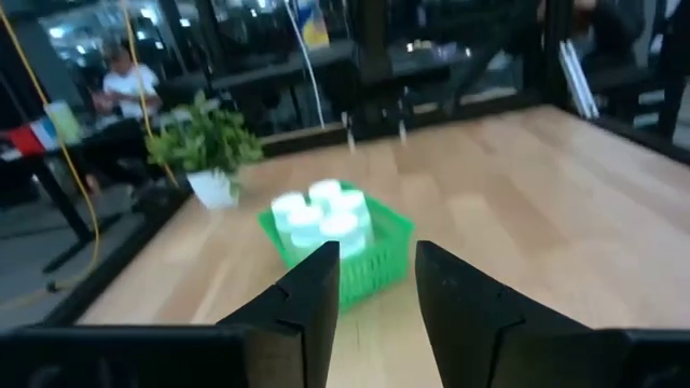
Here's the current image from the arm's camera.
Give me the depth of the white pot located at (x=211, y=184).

I'd say 55.1 centimetres.

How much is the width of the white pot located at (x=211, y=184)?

Best guess: 6.0 centimetres.

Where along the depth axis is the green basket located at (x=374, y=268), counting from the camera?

Approximately 31.1 centimetres.

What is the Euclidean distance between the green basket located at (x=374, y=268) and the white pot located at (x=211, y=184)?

Straight line: 34.9 centimetres.

